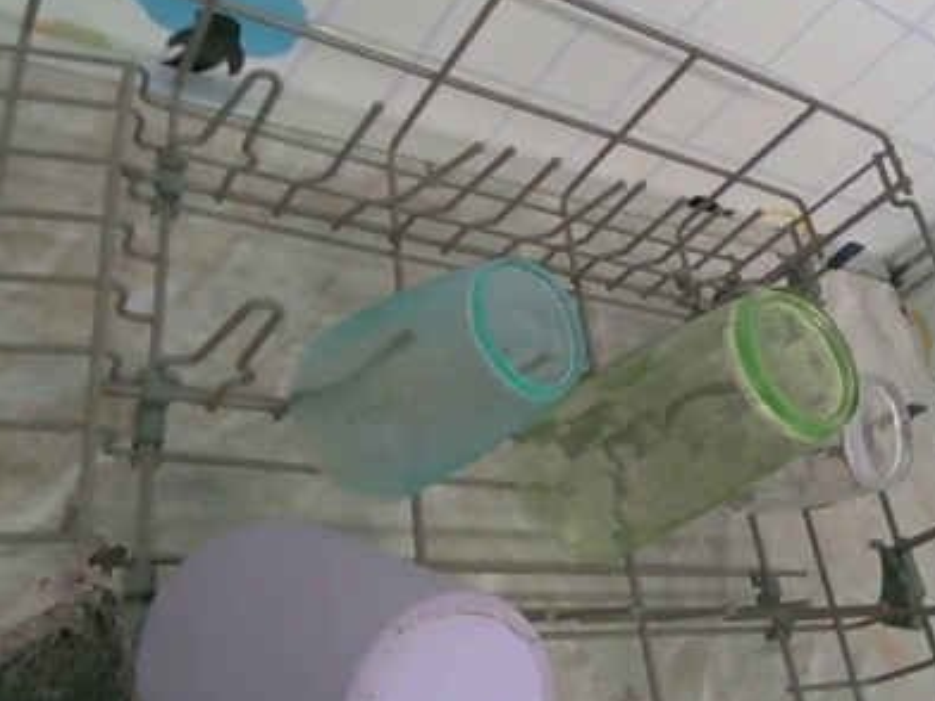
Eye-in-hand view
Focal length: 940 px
What's the fingertip-to-target distance if the target is the lavender cup at (344, 680)?
=> 14.0cm.
